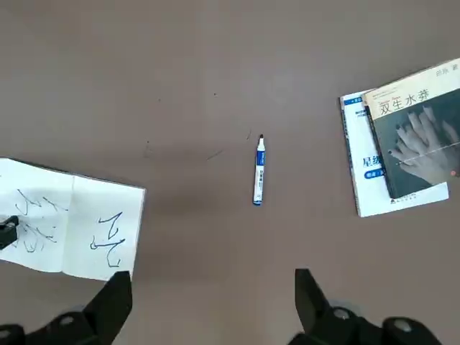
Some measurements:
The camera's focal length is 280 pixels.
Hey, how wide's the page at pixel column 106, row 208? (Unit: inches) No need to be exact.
The page at pixel column 106, row 208 has a width of 5 in.
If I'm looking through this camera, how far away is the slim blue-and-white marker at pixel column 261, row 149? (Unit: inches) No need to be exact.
From the lens, the slim blue-and-white marker at pixel column 261, row 149 is about 21 in away.
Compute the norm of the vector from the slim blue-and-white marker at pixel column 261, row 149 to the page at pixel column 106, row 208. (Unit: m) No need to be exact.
The real-world distance between the slim blue-and-white marker at pixel column 261, row 149 and the page at pixel column 106, row 208 is approximately 0.33 m.
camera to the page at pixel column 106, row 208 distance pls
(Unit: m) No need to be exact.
Looking through the camera, the page at pixel column 106, row 208 is about 0.55 m away.
